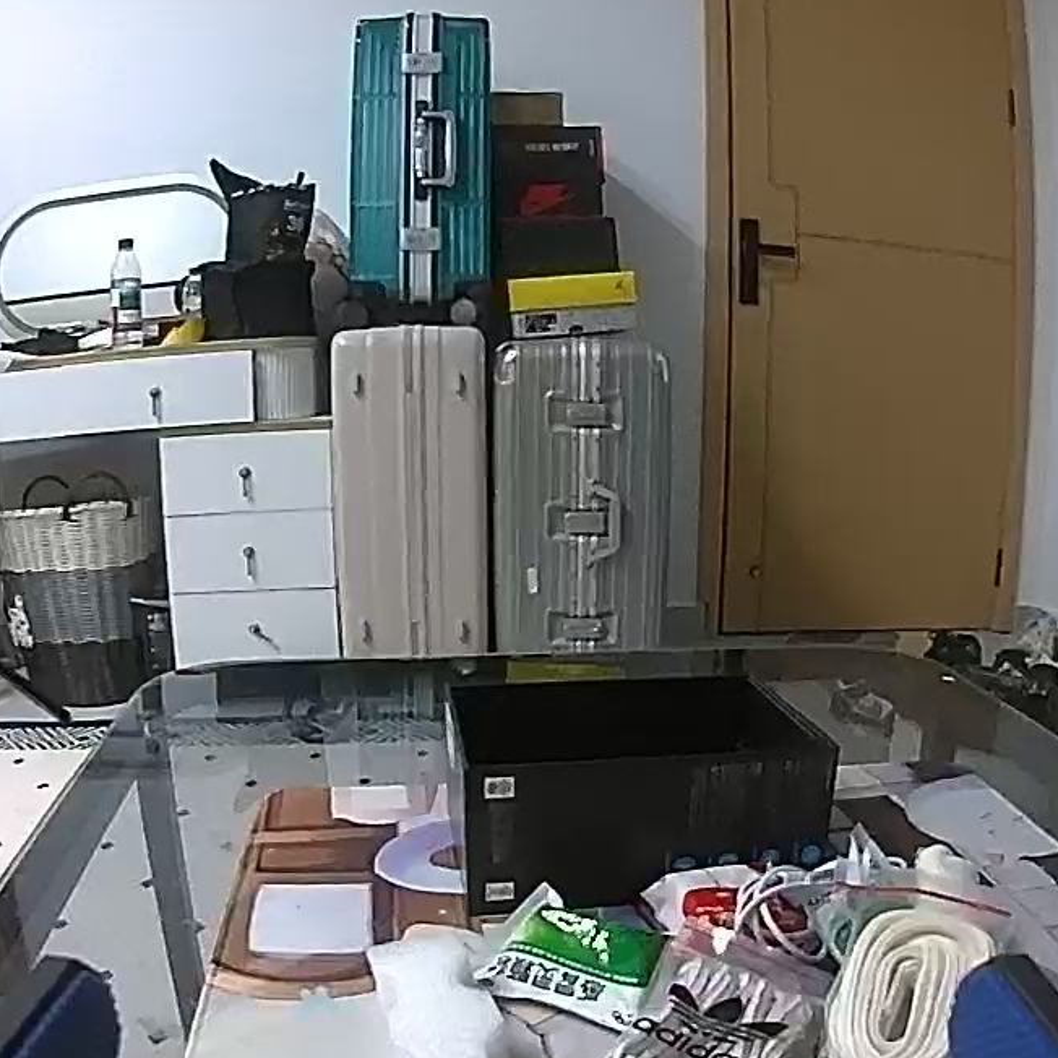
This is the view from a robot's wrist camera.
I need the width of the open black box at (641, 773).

Around 17.0 centimetres.

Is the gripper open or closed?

The gripper is open, with its blue jaws wide apart.

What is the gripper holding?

The gripper does not appear to be holding anything.

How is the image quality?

Somewhat grainy and soft, but well lit.

